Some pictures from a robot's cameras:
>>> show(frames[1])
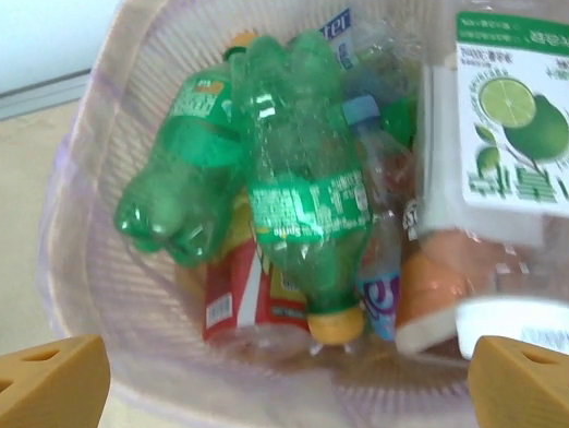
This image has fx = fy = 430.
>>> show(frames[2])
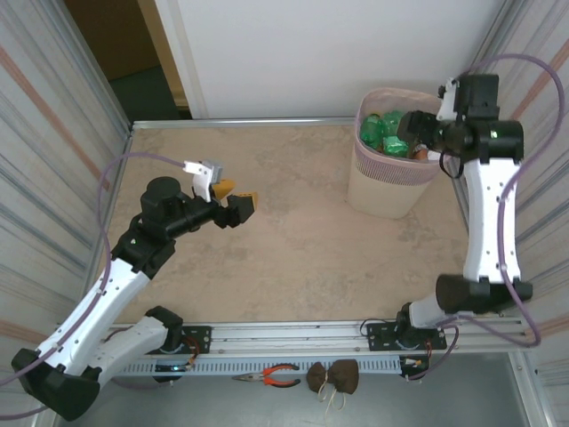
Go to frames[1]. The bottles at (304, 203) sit 20.4 centimeters from the camera.
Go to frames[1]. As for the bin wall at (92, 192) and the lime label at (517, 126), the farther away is the bin wall.
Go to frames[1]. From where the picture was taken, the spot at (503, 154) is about 15.6 centimeters away.
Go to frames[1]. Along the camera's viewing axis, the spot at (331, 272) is 21.6 centimeters out.
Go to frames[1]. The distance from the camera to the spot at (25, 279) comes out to 56.6 centimeters.
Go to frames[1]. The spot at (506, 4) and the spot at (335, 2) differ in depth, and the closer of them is the spot at (506, 4).
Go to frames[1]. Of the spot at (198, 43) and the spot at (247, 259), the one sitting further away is the spot at (198, 43).
